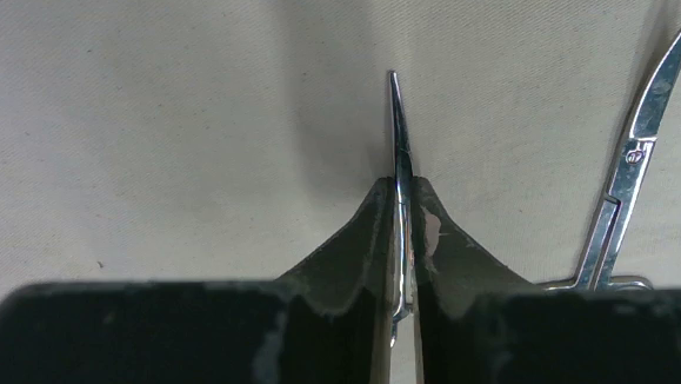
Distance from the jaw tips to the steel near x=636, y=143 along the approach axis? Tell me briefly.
Approx. 1.0 cm.

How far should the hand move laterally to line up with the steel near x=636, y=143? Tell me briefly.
About 7.0 cm right.

